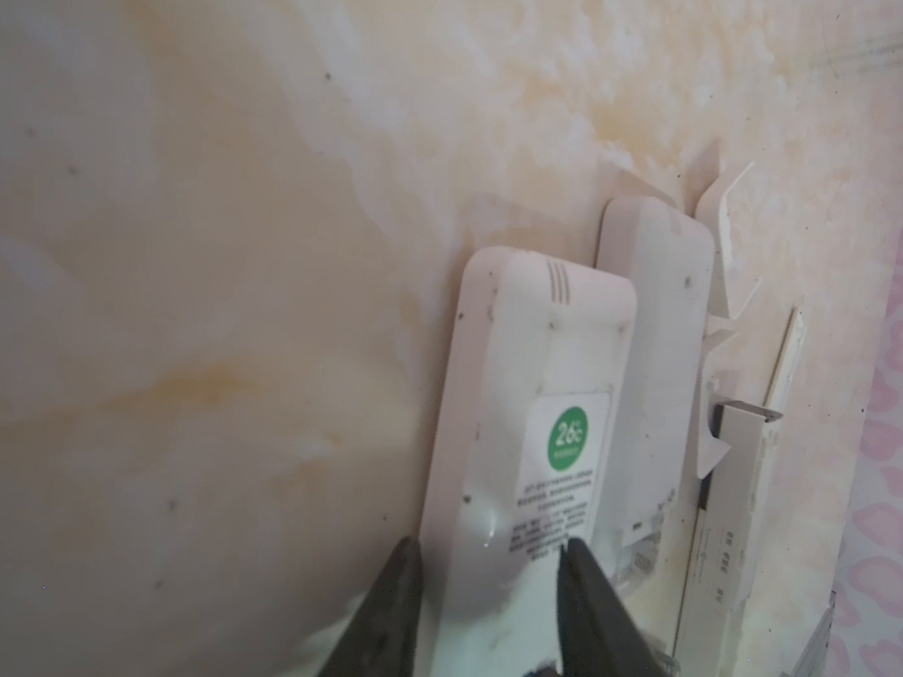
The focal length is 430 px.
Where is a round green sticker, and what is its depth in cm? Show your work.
Position in the image: (568, 436)
Opposite edges: (553, 467), (582, 409)
Apparent span = sqrt((582 - 553)**2 + (467 - 409)**2) = 65 px
Physical span ~ 1.5 cm
Distance = focal length * physical span / apparent span = 430 * 1.5 / 65 = 9.9 cm
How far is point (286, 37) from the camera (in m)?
0.071
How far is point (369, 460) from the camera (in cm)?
9.2
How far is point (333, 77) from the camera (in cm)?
7.7
